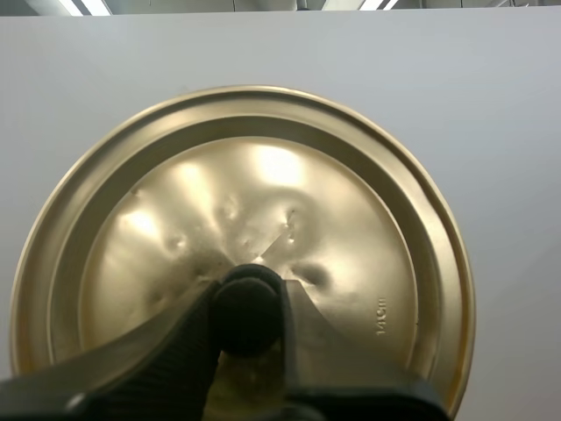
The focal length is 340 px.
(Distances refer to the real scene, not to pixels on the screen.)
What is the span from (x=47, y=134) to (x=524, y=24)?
596 mm

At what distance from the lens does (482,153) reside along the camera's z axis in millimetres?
452

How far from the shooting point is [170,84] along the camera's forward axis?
15.17 inches

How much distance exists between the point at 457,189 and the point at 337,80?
217 millimetres

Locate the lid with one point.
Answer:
(264, 202)

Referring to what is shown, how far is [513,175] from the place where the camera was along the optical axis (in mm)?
465

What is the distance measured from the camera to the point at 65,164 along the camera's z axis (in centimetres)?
37.6

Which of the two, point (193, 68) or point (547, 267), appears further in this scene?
point (547, 267)

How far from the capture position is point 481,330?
0.487 m

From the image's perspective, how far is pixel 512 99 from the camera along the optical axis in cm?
44.6

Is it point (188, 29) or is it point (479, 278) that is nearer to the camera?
point (188, 29)

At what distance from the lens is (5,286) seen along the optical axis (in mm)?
378

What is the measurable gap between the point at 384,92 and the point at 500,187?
21.3 cm

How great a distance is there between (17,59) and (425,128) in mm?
477

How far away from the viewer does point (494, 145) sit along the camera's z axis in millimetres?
453

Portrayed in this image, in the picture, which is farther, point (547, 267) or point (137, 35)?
point (547, 267)

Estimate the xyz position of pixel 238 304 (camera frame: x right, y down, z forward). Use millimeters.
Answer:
(-16, 31, 112)

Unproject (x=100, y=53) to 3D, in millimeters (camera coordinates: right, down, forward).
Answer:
(-208, -174, 376)
